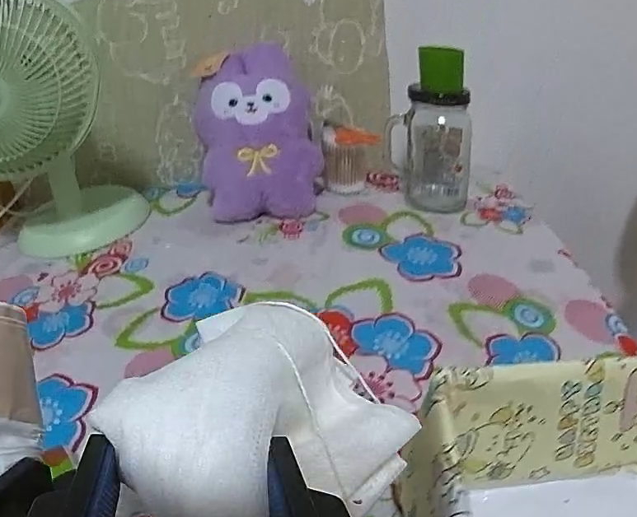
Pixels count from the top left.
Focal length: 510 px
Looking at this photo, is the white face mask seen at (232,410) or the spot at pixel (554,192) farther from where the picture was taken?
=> spot at pixel (554,192)
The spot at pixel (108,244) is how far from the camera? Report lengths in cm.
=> 54.6
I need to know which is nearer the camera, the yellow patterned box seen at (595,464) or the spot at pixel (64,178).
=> yellow patterned box seen at (595,464)
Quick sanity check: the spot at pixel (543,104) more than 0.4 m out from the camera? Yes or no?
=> Yes
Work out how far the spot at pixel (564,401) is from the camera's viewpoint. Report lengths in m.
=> 0.229
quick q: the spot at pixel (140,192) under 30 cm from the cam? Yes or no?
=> No
